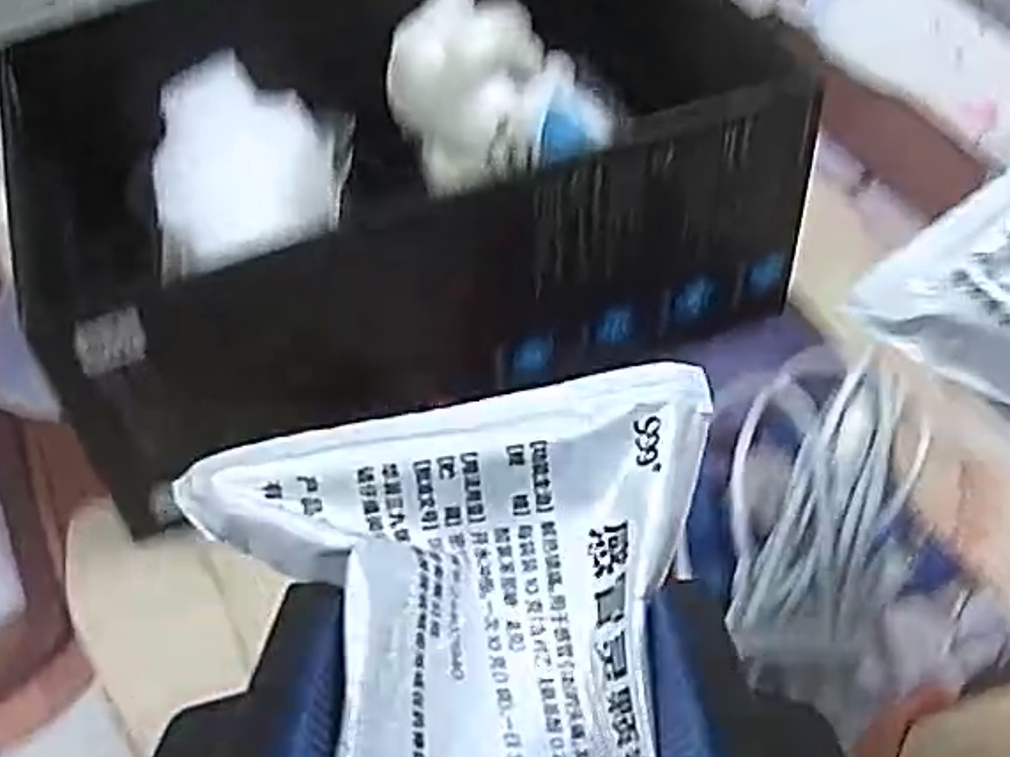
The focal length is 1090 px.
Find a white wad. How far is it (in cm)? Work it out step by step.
Position in the image: (234, 174)
Opposite edges: (151, 181), (330, 125)
Size in pixels = √((330 - 151)² + (181 - 125)²) = 188 px
Real size ≈ 4.5 cm
Depth = focal length · real size / size in pixels = 1090 · 4.5 / 188 = 26.1 cm
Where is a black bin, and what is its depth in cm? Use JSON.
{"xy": [436, 289], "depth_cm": 22.2}
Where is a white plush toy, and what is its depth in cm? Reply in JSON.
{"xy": [483, 87], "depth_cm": 27.3}
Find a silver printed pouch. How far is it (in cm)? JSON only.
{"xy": [489, 662], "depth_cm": 12.0}
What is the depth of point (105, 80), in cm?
27.7
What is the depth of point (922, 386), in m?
0.264
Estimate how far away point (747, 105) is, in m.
0.224
